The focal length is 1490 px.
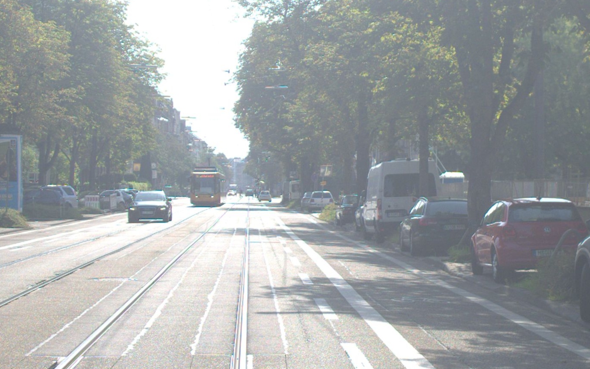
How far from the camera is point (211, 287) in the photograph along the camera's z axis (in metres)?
21.9

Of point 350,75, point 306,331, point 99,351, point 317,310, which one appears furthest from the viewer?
point 350,75

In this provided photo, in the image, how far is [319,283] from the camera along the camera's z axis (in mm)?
22780

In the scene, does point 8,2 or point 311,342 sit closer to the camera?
point 311,342

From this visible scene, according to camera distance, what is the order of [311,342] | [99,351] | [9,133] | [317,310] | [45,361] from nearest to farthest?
[45,361] < [99,351] < [311,342] < [317,310] < [9,133]

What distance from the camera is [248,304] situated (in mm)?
18626

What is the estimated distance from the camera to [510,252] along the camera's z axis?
2497 centimetres

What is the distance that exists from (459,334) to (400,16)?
93.3 ft

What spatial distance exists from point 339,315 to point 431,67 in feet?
83.0

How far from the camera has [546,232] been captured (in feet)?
81.5

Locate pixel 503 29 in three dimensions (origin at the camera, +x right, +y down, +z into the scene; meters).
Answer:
(4.08, -3.01, 29.17)

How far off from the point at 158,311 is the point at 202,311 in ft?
1.75

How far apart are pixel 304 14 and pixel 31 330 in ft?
153

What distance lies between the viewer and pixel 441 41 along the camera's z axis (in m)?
35.3

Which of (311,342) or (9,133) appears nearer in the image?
(311,342)

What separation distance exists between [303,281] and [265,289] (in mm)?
2103

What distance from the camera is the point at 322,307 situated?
18.3m

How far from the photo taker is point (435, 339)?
1499cm

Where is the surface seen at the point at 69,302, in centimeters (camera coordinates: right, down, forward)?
(-286, 147, 1872)

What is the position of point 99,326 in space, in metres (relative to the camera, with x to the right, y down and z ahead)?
(-2.06, 1.49, 15.64)

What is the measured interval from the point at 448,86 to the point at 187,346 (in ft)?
87.5

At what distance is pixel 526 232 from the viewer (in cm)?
2497

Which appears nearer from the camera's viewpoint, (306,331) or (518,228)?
(306,331)
